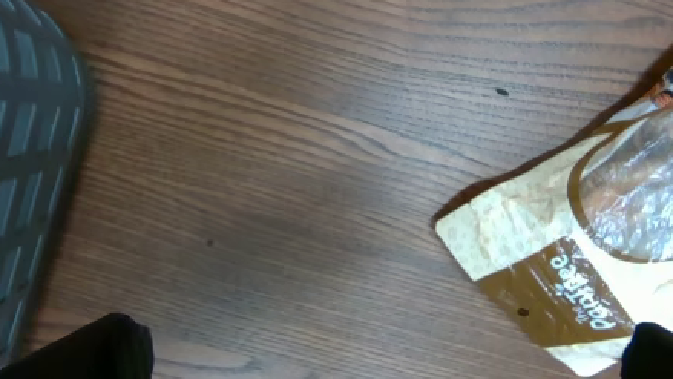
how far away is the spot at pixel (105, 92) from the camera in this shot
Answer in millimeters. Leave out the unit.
307
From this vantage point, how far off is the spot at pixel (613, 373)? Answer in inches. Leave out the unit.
12.9
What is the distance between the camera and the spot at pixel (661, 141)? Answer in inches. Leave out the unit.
10.6
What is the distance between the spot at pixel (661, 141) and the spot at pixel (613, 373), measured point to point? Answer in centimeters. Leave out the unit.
16.4
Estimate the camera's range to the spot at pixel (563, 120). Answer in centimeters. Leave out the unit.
30.7
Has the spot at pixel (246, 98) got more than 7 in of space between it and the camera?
yes
